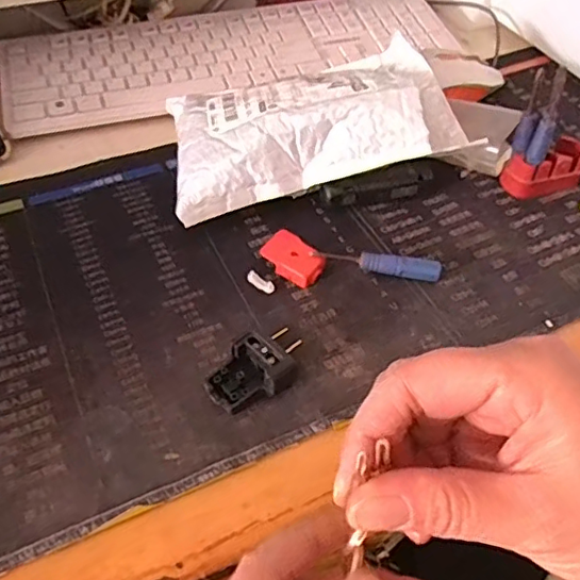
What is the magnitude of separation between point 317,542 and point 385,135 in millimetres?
308

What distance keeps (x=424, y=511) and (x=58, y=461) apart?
0.720 feet

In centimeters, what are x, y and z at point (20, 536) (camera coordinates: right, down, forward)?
(-13.3, 12.2, 30.5)

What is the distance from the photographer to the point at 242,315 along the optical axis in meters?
0.396

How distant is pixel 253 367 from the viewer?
360 millimetres

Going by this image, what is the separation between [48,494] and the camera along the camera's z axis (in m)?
0.319

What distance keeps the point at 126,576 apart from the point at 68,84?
1.354 feet

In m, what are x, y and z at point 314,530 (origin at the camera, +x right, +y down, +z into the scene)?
(0.008, 0.082, 0.210)

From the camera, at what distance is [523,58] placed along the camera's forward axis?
622 mm

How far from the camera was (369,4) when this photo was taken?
2.081 feet

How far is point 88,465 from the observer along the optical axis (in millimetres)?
329

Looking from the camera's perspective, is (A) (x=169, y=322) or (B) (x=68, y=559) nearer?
(B) (x=68, y=559)

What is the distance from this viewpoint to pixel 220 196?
17.17 inches

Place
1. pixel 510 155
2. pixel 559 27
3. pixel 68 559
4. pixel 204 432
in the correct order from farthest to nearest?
pixel 559 27, pixel 510 155, pixel 204 432, pixel 68 559

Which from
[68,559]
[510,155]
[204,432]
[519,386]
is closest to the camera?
[519,386]

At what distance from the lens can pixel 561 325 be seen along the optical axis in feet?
1.297

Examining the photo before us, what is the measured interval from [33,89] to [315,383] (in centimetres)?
36.9

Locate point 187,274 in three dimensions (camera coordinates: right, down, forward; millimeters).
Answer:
(-70, -11, 421)

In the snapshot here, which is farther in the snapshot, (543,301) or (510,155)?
(510,155)

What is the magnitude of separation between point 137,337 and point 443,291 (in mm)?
202

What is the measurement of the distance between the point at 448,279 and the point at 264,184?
0.145 m

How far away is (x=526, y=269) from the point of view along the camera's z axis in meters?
0.427

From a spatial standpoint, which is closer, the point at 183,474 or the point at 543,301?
the point at 183,474
